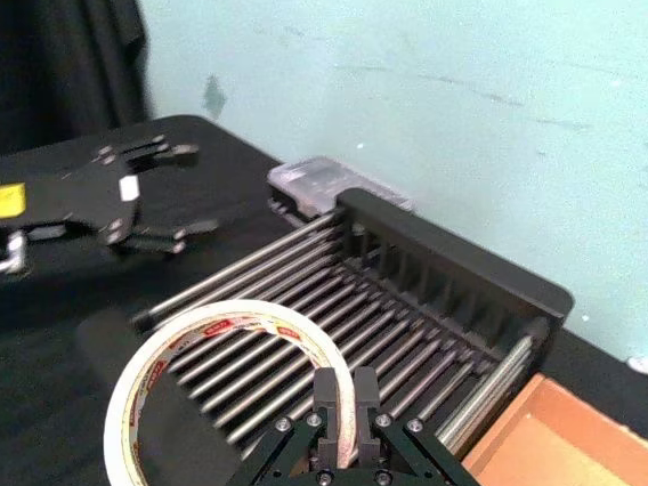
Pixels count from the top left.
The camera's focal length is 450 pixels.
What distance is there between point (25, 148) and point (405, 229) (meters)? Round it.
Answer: 0.91 m
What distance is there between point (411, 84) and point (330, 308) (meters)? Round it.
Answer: 0.24 m
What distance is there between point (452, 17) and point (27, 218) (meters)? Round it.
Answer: 0.37 m
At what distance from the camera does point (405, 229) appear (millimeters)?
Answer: 376 mm
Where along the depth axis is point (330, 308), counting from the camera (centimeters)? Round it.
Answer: 41 cm
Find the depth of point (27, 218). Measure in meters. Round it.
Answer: 0.30 m
